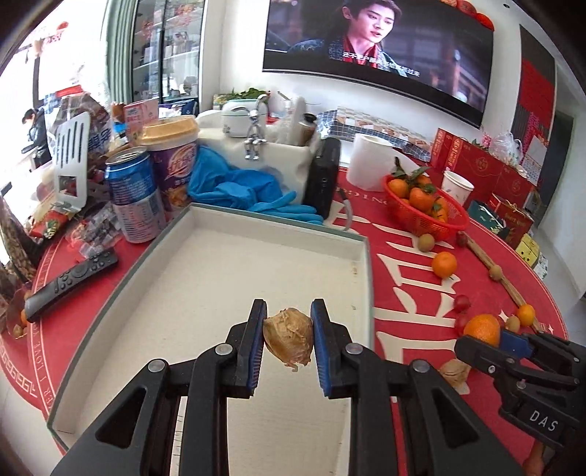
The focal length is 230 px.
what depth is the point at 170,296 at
0.192 metres from the camera.

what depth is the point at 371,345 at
0.143 metres from the camera.

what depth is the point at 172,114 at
1.388 metres from the camera.

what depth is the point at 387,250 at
0.281 metres from the camera.

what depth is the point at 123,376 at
0.125 metres from the camera.

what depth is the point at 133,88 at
1.452 metres from the camera.

